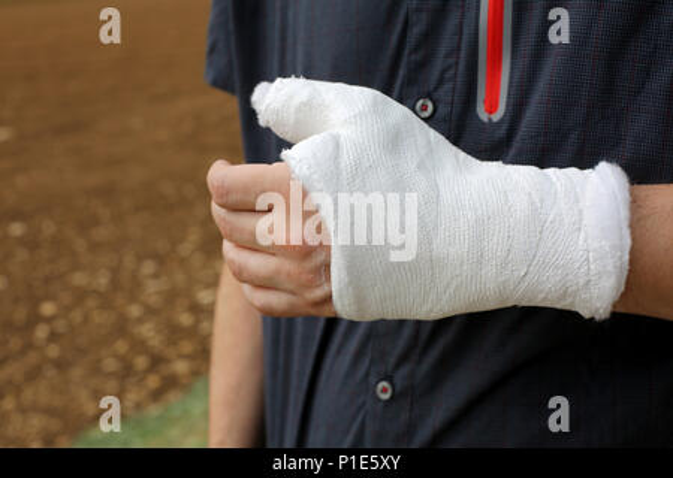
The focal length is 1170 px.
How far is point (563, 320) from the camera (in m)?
0.705
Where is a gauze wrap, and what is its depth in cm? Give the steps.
Location: (455, 212)
Edge pixels: (257, 117), (622, 284)
Size in pixels = √((622 - 257)² + (284 - 117)²) = 401 px
True size ≈ 22.0 cm
Distance = focal length · true size / size in pixels = 1170 · 22.0 / 401 = 64.2 cm
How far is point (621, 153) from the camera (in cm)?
68.2
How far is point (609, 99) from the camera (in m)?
0.681
